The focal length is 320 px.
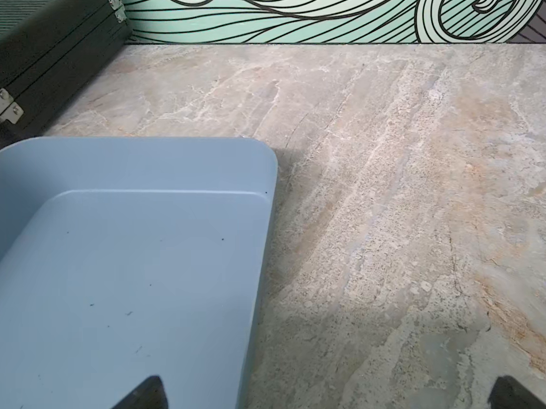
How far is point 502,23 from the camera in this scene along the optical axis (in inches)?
14.20

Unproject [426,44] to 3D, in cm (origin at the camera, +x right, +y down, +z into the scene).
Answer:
(18.8, -18.1, 37.7)

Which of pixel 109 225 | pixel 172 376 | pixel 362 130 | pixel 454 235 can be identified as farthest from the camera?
pixel 362 130

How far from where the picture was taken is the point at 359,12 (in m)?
0.39

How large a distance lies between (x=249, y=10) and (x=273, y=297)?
0.35 m

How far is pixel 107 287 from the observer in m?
0.21

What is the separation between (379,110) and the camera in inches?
11.75

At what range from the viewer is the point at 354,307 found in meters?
0.18

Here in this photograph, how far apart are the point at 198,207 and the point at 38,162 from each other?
11.2 centimetres

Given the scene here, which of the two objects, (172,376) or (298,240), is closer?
(172,376)

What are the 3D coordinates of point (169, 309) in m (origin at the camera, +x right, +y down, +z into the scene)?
(-0.057, 0.056, 0.194)

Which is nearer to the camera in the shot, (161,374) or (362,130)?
(161,374)

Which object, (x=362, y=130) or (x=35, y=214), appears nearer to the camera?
(x=35, y=214)

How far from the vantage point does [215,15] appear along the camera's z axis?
1.398ft

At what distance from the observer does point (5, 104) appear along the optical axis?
0.29m

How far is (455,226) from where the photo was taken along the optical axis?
209 millimetres

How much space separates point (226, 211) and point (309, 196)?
60mm

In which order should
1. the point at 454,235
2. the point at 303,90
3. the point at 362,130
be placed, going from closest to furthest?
1. the point at 454,235
2. the point at 362,130
3. the point at 303,90

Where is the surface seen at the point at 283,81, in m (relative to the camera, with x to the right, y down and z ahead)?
(0.013, -0.119, 0.343)

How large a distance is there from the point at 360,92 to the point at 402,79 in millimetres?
52

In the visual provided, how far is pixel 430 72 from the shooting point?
334 mm

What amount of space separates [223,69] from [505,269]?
0.32 meters

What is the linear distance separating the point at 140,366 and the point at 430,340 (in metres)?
0.15
